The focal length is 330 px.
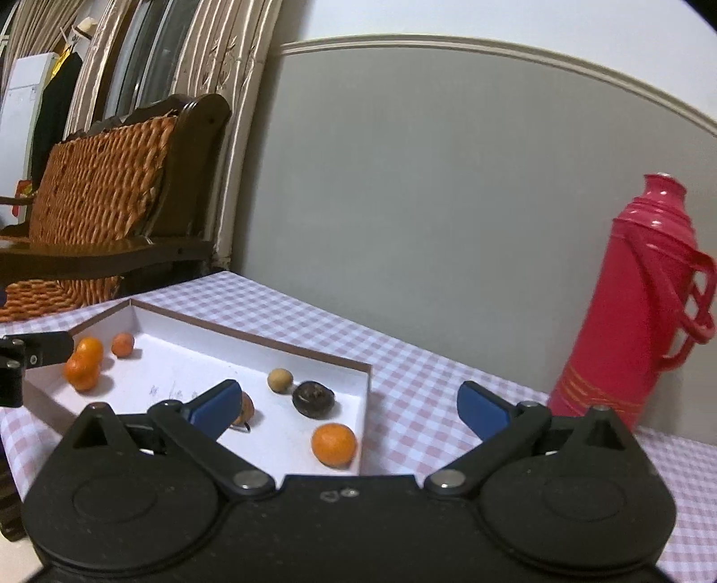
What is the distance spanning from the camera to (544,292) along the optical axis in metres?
0.473

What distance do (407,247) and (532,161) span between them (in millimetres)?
264

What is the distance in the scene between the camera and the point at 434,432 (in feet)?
1.123

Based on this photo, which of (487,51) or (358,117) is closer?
(487,51)

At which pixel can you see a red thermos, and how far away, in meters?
[636,323], 0.289 meters

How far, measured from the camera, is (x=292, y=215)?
0.674m

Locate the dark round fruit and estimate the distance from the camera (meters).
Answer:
(313, 396), 0.324 meters

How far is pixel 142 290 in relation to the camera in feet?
1.906

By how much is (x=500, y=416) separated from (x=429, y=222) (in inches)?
19.21

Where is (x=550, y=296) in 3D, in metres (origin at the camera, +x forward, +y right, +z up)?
(0.470, 0.316, 0.013)

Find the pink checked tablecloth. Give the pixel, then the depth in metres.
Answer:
[426,372], 0.469 metres

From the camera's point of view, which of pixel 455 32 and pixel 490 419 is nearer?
pixel 490 419

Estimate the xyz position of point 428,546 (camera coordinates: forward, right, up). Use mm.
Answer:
(40, 11, -36)

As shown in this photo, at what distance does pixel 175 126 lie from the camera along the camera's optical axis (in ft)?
1.854

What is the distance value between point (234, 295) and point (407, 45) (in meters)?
0.582

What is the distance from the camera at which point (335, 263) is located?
2.119 ft

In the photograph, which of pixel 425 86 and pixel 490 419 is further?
pixel 425 86

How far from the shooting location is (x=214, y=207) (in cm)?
69.6

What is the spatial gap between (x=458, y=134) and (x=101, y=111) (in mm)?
1925

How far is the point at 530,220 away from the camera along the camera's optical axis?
46.3cm

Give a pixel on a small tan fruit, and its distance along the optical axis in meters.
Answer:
[280, 380], 0.345 meters
